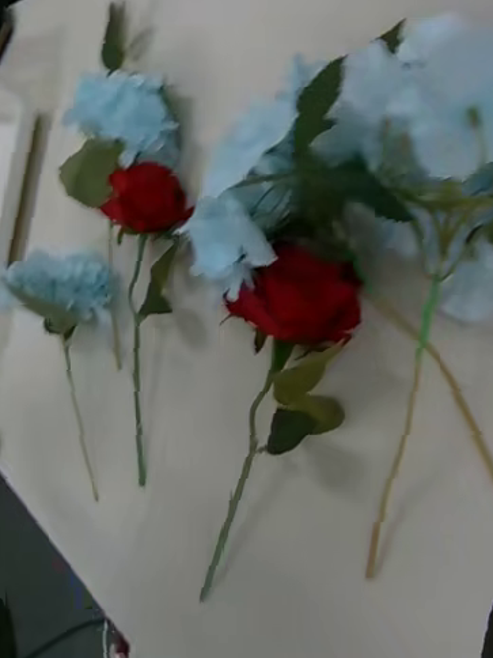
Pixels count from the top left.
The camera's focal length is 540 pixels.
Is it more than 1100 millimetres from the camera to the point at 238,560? no
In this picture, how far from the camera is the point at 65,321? roughly 558 millimetres
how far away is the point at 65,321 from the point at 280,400 roughly 295 millimetres
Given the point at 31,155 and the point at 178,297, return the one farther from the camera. the point at 31,155
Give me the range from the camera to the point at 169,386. roughly 516 millimetres
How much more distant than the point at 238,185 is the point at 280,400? roughly 55 millimetres
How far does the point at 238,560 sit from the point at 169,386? roughly 173 millimetres
